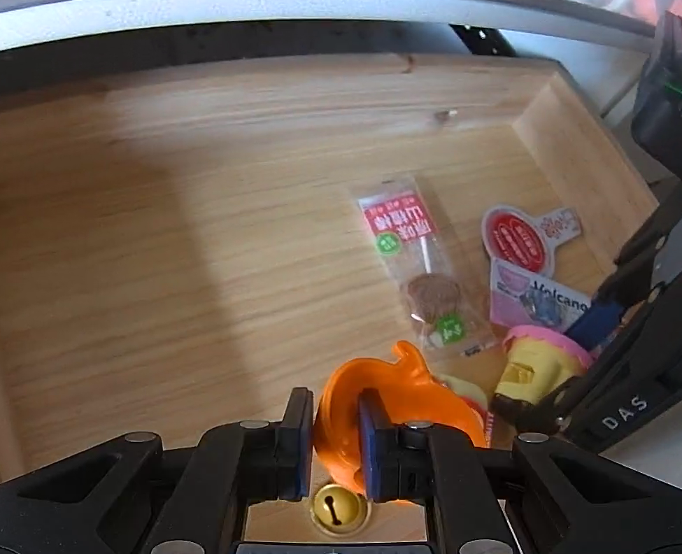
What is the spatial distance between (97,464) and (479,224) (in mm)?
289

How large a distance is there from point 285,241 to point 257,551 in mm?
234

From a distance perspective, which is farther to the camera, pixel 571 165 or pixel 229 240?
pixel 571 165

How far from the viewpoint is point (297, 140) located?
30.2cm

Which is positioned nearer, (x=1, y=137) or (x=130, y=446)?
(x=130, y=446)

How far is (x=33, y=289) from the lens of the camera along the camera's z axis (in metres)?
0.23

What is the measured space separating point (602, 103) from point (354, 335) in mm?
268

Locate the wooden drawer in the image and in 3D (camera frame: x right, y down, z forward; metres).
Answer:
[161,247], at (-0.094, -0.016, 0.260)

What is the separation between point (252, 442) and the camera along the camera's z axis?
0.320 ft

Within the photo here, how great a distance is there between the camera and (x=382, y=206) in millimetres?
313

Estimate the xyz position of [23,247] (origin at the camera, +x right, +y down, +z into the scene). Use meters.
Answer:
(-0.165, -0.015, 0.232)

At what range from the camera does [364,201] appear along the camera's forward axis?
0.31 m

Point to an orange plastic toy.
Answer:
(399, 397)

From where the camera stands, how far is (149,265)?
0.835ft

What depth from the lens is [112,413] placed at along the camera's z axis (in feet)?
0.71

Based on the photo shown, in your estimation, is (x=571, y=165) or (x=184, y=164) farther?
(x=571, y=165)

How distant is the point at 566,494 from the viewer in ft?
0.23

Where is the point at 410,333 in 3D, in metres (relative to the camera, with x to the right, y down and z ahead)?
(0.039, 0.031, 0.286)

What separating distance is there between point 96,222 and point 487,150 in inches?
10.71
